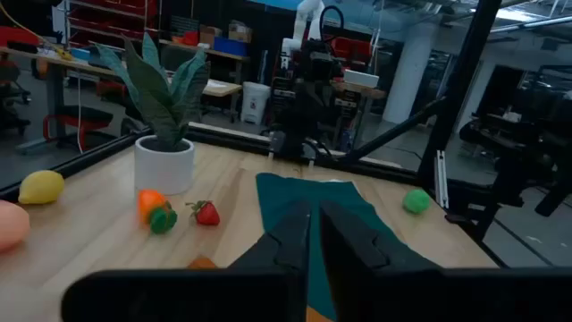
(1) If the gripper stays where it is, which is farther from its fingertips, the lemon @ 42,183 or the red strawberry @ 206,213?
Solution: The lemon
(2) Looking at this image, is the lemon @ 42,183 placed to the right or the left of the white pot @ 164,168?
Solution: Left
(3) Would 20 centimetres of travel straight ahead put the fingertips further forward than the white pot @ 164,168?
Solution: No
